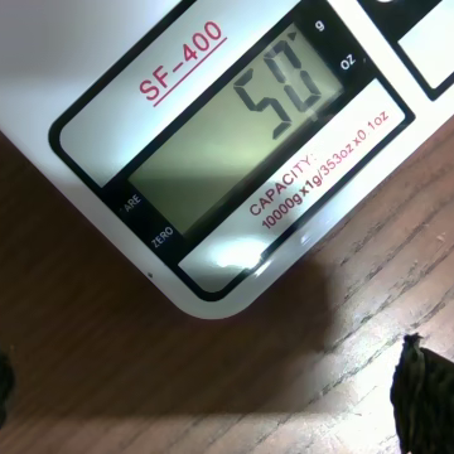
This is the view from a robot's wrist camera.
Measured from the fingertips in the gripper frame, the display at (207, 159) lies 0.1 cm to the right, 4.5 cm up and 2.2 cm forward.
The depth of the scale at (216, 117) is 9.4 cm.
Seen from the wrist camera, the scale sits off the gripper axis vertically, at 5.3 cm up.
